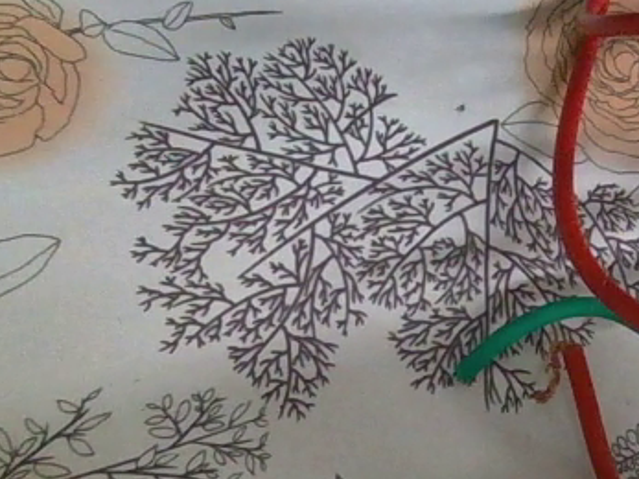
The camera sees the desk seen at (174, 432) at a depth of 10 centimetres.
The point at (332, 116) appears at a camera distance of 12 centimetres.
As far as I can tell, the point at (144, 384) is 10 centimetres from the camera.
The camera sees the point at (174, 26) at a depth of 12 centimetres.
The estimated distance from the point at (630, 280) to the desk seen at (174, 432) is 8 centimetres.
The point at (630, 280) appears at a camera distance of 11 centimetres.
Measured from the camera, the point at (203, 321) is 11 centimetres away.
The camera is separated from the point at (102, 343) by 10 centimetres.
